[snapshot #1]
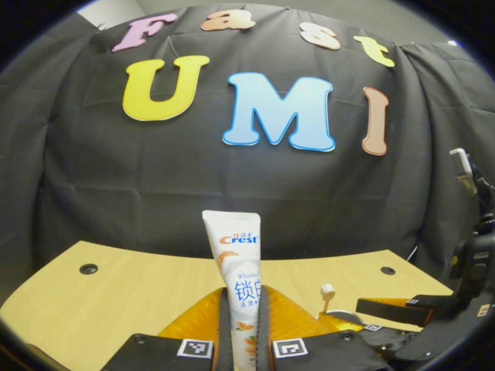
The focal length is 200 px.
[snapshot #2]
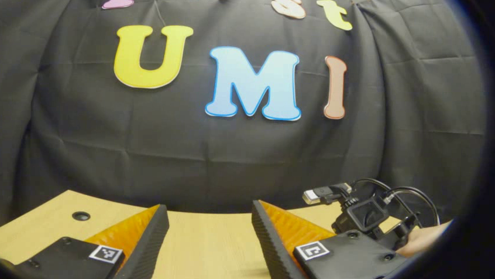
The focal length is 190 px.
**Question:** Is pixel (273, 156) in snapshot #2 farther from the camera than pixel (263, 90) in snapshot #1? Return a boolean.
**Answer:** True

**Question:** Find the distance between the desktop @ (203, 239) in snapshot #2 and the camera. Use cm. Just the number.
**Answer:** 46.2

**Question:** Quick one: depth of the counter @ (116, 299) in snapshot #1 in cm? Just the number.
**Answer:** 28.6

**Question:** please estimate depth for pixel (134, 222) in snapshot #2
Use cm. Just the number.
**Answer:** 10.5

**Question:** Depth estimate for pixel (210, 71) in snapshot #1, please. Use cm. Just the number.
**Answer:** 64.5

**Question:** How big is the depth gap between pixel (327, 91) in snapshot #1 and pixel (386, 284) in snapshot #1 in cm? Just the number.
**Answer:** 27.7

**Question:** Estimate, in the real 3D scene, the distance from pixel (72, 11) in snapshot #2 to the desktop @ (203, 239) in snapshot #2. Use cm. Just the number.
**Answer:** 149.5

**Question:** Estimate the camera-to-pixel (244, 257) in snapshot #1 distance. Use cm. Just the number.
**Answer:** 10.9

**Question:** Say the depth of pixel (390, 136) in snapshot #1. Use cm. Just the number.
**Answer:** 70.3

